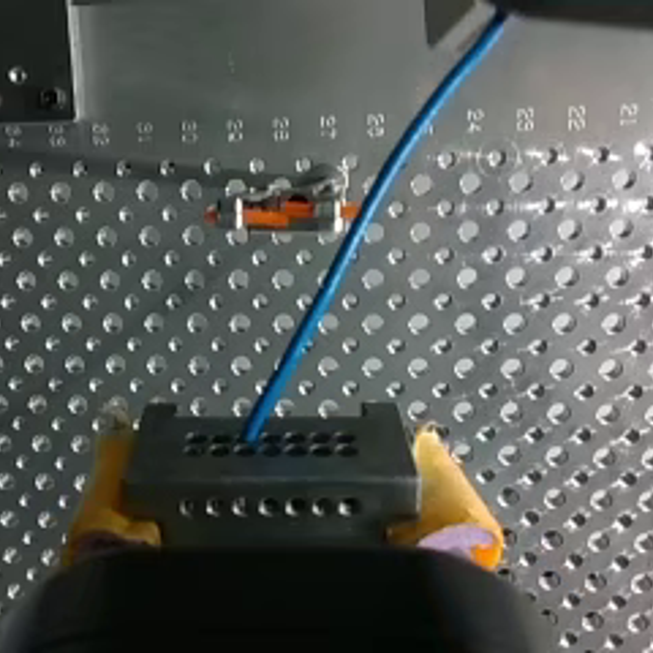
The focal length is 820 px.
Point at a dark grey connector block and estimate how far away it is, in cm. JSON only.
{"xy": [270, 472], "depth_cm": 11.6}
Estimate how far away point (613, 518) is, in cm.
36.7
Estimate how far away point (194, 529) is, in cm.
11.8
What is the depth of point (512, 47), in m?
0.329
